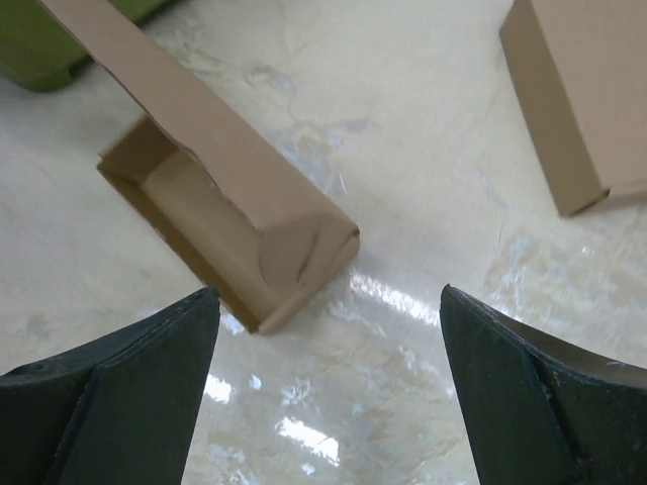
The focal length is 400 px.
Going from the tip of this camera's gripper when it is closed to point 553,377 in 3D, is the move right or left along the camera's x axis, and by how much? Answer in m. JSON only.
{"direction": "right", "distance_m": 0.042}

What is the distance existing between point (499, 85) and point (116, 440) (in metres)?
0.36

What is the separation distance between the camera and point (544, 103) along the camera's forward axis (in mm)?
301

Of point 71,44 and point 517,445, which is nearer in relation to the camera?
point 517,445

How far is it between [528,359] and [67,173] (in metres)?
0.39

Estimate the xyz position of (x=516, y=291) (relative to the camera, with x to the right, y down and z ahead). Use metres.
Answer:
(0.138, 0.032, 0.297)

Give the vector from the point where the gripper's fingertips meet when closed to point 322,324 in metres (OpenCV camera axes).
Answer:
(-0.005, 0.040, 0.151)

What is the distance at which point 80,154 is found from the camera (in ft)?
1.14

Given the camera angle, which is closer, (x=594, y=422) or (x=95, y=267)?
(x=594, y=422)

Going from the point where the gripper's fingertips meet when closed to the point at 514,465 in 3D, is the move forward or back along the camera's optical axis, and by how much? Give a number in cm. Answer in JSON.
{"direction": "back", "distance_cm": 6.1}

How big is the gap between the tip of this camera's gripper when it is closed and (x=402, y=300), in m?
0.16

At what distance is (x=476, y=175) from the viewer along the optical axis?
320 millimetres

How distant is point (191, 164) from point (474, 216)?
23.8 cm

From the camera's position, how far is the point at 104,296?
0.32 meters

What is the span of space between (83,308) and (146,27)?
0.877ft

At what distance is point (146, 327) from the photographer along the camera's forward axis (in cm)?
10.1

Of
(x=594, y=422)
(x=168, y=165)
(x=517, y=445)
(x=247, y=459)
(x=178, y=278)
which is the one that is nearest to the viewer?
(x=594, y=422)

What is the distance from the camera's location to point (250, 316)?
0.29 metres

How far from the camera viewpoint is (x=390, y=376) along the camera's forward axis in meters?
0.29

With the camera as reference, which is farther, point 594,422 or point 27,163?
point 27,163

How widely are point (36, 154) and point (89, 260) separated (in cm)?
11.7

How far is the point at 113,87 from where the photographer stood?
36.3cm

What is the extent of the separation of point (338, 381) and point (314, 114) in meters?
0.22

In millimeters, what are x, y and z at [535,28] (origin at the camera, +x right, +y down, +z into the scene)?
(153, -165, 295)

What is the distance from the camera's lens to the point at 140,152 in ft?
1.02

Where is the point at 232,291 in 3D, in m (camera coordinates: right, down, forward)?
(-0.077, 0.033, 0.309)

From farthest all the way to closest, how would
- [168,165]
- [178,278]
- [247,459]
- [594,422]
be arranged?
[168,165], [178,278], [247,459], [594,422]
